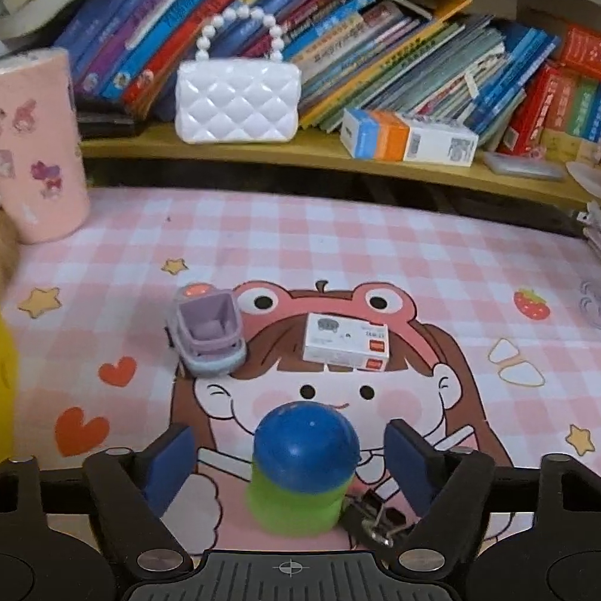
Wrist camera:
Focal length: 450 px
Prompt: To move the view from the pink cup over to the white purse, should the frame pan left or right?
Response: Right.

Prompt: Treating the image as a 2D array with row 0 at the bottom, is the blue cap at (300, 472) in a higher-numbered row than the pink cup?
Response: No.

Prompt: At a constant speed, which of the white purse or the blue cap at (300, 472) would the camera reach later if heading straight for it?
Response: The white purse.

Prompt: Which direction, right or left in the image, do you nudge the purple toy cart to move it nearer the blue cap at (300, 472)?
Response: Right.

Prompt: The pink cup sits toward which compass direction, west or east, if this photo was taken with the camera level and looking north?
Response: West.

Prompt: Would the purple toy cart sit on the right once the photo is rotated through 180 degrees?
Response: Yes.

